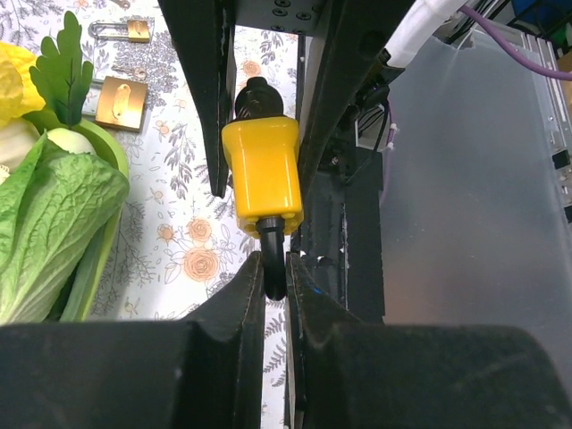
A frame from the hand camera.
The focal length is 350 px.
lens-to-surface at (531, 134) distance (millimetres): 659
farther one between the surface at (46, 185) and the surface at (352, 237): surface at (352, 237)
depth reading for the surface at (542, 81) (millimetres): 720
farthest of the surface at (221, 37) and the surface at (273, 317): surface at (273, 317)
the surface at (221, 37) to the surface at (273, 317) dist (millimetres): 347
the surface at (352, 237)–the surface at (531, 134) distance (millimetres): 462
